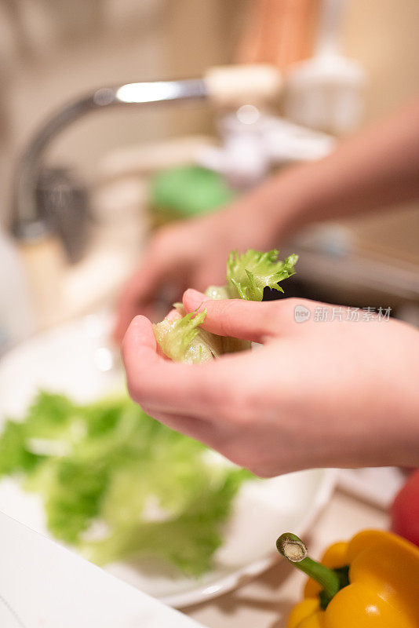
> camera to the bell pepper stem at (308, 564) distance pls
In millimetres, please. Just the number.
342
